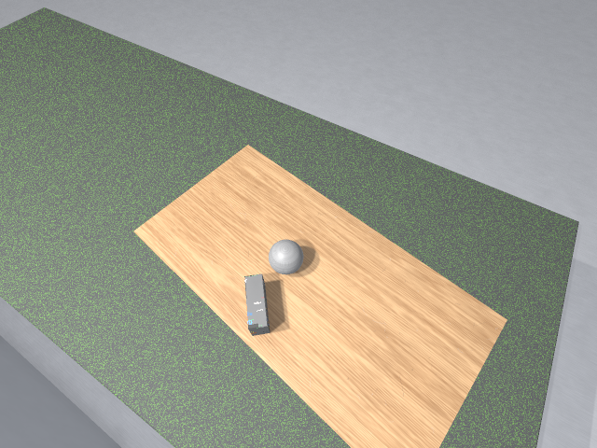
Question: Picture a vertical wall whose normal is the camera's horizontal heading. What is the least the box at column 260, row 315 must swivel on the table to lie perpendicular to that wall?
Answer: 8°

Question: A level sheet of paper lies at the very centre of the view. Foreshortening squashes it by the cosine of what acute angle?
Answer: 32°

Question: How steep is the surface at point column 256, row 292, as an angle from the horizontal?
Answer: 0°

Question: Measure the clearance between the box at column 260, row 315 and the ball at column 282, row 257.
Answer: 21 mm

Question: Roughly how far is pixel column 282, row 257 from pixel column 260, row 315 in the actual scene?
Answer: 92 mm

